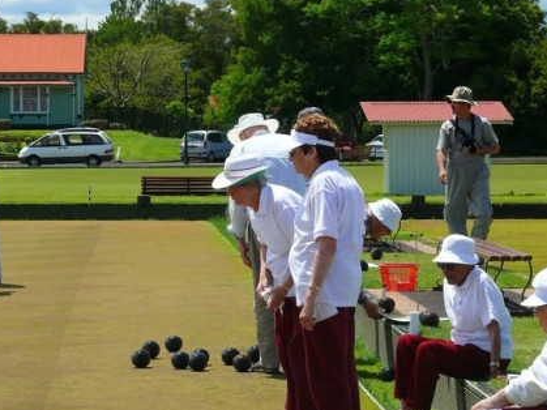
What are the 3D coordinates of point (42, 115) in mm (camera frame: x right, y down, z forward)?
(-11675, -4518, 71024)

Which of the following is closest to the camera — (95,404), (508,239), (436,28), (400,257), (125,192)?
(95,404)

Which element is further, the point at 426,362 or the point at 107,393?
the point at 107,393

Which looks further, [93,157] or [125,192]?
[93,157]

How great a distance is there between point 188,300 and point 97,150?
39282 mm

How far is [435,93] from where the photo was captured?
67522 millimetres

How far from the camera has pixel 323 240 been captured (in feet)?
19.7

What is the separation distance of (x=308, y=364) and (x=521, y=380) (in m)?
1.24

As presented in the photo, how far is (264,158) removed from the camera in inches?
279

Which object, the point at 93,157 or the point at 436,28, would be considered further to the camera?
the point at 436,28

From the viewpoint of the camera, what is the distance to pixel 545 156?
203 feet

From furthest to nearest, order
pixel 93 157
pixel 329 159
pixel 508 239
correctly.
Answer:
pixel 93 157 → pixel 508 239 → pixel 329 159

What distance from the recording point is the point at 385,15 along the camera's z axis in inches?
2651

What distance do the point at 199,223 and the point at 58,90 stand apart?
162 ft

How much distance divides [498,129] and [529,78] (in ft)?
19.5

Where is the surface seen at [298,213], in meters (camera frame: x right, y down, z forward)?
(0.12, 0.04, 6.98)

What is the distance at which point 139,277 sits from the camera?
14550 millimetres

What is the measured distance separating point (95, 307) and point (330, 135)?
6174mm

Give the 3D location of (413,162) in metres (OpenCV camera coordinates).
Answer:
(2.50, -0.76, 25.22)

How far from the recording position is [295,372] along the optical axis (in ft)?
22.5

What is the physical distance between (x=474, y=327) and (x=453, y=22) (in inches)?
2326

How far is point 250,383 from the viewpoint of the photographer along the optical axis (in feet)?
28.0

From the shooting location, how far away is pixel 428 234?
1925cm
